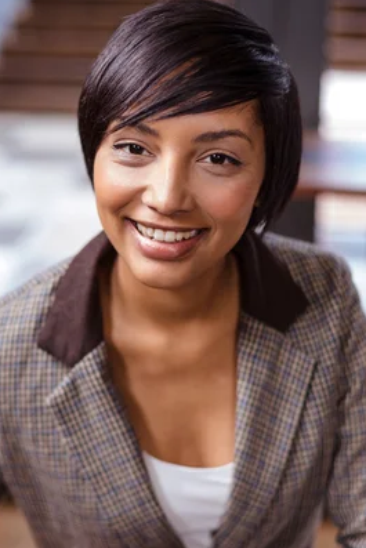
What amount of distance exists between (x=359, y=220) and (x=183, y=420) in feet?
13.3

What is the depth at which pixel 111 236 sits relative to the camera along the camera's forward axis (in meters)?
1.18

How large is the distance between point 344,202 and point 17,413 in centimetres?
438

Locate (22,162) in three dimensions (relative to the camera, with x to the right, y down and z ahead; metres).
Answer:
(-0.93, -0.65, 6.27)

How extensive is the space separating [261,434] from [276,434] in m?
0.02

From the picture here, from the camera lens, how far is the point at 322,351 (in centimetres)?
134

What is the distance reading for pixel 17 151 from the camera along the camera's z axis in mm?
6503

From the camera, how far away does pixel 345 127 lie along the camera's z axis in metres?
3.07

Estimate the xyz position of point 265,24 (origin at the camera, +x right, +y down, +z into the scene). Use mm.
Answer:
(200, -604, 2639)

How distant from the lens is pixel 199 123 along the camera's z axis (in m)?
1.09

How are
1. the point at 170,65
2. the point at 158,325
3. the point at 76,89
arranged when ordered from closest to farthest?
the point at 170,65
the point at 158,325
the point at 76,89

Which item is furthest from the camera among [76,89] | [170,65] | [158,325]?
[76,89]

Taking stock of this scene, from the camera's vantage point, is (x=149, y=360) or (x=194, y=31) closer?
(x=194, y=31)

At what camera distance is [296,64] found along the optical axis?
2.67 meters

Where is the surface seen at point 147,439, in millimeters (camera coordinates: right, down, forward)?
(-45, 207, 1334)

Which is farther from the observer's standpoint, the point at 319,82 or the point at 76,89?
the point at 76,89

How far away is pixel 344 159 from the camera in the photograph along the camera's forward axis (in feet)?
8.37

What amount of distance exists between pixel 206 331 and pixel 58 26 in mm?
6087

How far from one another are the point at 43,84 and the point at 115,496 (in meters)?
5.94

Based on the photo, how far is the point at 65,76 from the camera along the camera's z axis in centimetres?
702

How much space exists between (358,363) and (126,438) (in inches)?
12.2

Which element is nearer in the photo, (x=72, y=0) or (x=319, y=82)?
(x=319, y=82)

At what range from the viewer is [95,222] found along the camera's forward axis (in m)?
5.50
